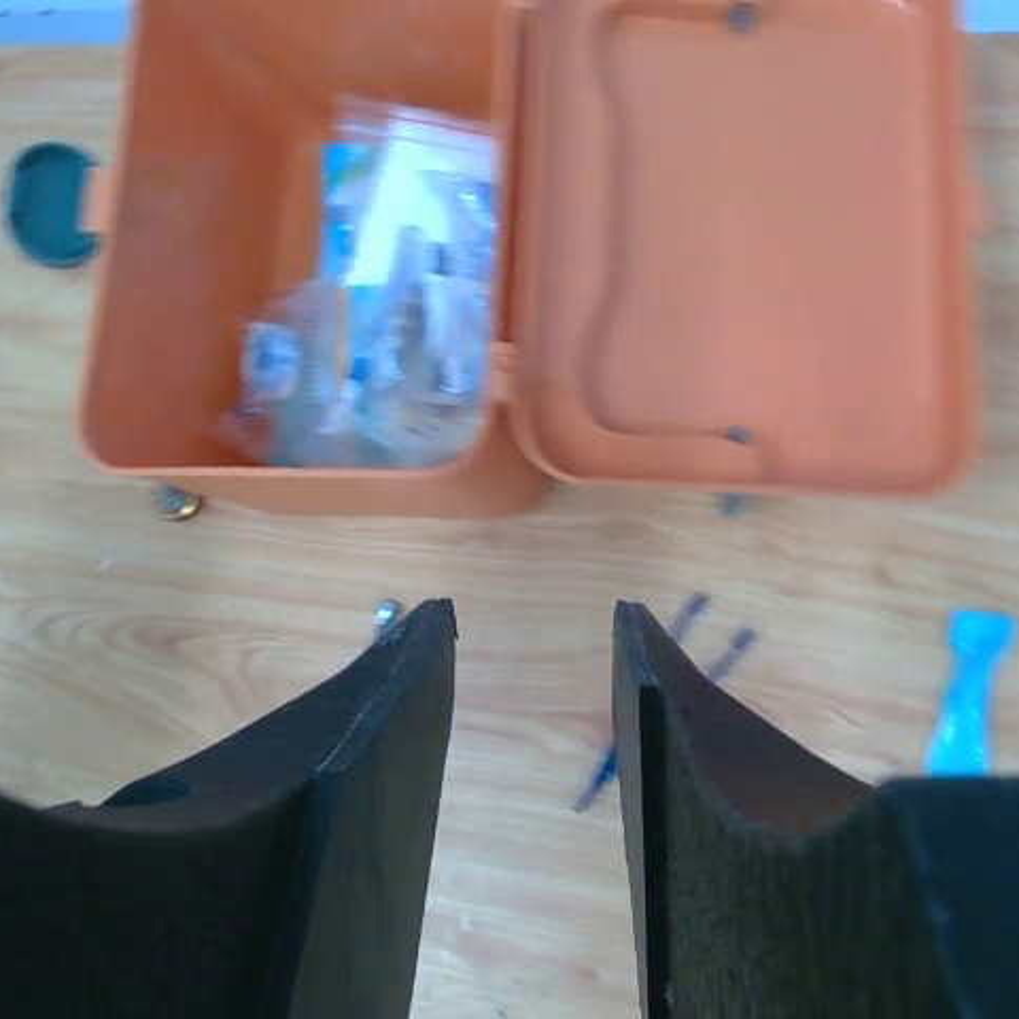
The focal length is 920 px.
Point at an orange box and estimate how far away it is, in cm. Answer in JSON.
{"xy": [735, 330], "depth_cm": 33.9}
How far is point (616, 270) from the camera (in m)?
0.34
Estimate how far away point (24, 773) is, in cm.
44.8
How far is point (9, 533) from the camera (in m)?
0.47
